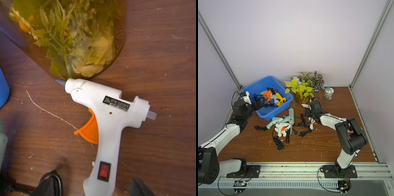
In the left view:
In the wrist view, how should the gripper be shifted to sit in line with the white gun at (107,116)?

17 mm right and 23 mm up

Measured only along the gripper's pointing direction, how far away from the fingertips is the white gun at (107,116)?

roughly 61 mm

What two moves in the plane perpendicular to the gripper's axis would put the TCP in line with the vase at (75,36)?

16 mm left and 94 mm up

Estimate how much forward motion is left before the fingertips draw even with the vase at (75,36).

roughly 81 mm

